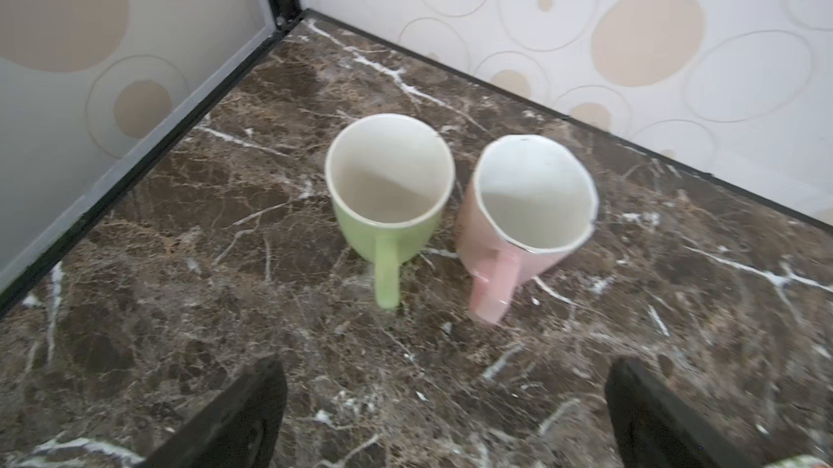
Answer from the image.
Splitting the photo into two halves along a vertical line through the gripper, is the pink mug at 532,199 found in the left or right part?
right

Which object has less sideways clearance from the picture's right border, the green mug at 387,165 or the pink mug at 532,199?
the pink mug

